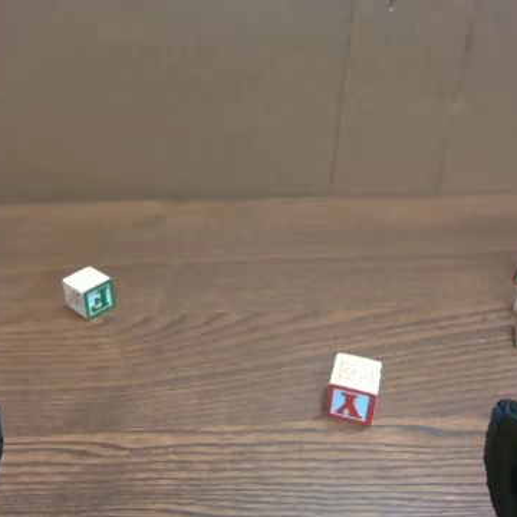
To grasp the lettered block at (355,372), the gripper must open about 1.1 inches.
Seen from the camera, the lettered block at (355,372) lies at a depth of 11.8 inches.
